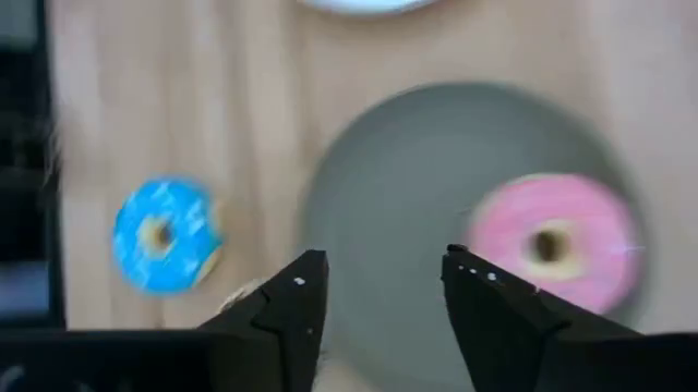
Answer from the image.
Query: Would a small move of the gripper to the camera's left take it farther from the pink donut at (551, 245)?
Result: yes
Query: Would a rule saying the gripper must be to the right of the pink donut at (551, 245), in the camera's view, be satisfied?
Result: no
